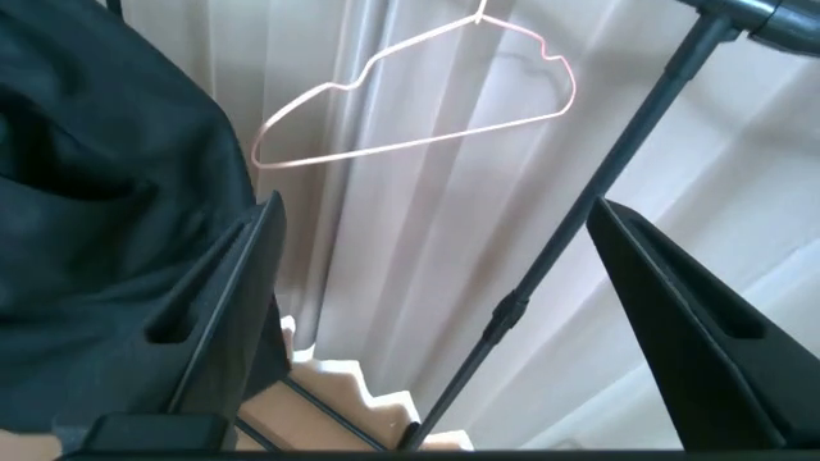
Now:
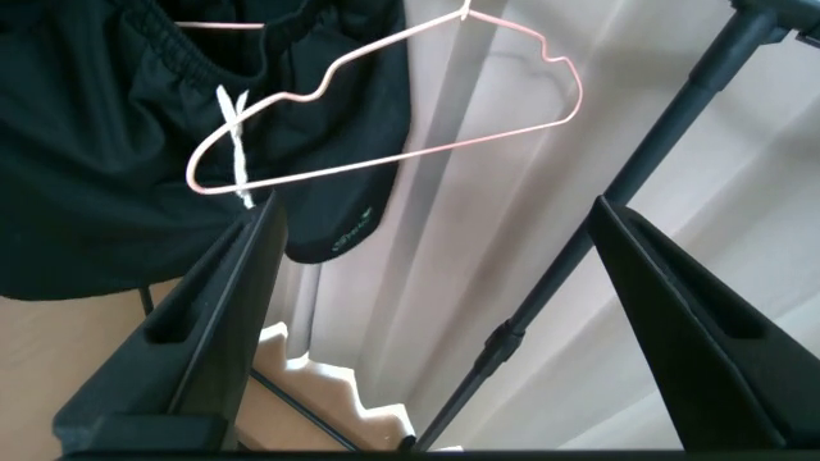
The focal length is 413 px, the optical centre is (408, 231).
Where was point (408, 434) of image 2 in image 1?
[412, 421]
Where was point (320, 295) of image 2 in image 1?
[328, 290]
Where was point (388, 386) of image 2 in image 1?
[394, 374]
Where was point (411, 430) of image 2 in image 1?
[416, 417]
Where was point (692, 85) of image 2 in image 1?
[667, 76]
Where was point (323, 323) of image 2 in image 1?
[330, 317]
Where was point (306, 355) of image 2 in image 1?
[313, 347]
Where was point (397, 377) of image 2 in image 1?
[403, 365]
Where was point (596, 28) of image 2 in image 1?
[590, 29]
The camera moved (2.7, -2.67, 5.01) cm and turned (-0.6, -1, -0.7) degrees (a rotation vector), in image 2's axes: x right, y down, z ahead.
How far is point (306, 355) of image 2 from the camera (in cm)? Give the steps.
Match in image 1: (313, 347)
Lens distortion: small
With the camera's turn undone = (313, 347) rotated by (0.6, 1, 0.7) degrees = (319, 341)
Shift in y = 341 − 355 = -14 px
Pixels from centre = 341 − 231 = 110 px
Depth = (focal length × move down − pixels from centre × move ahead) / shift = (413 × (-2.67) − 110 × 5.01) / (-14) = (-1102.71 − 551.1) / (-14) = -1653.81 / (-14) = 118.1 cm
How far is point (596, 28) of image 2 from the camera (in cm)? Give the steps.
Match in image 1: (590, 29)
Lens distortion: small
With the camera's turn undone = (590, 29) rotated by (0.6, 1, 0.7) degrees = (602, 24)
Shift in x = 602 − 596 = 6 px, too small to triangulate
Depth by eye ≈ 41.6 cm
